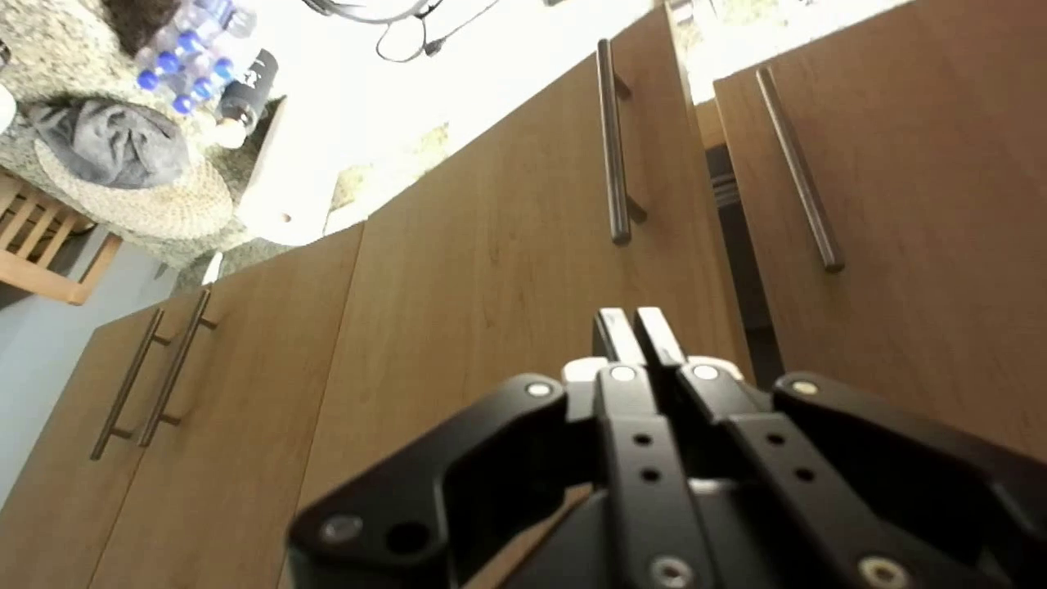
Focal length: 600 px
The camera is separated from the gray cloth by 1158 millimeters.
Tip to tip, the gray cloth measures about 276 millimeters.
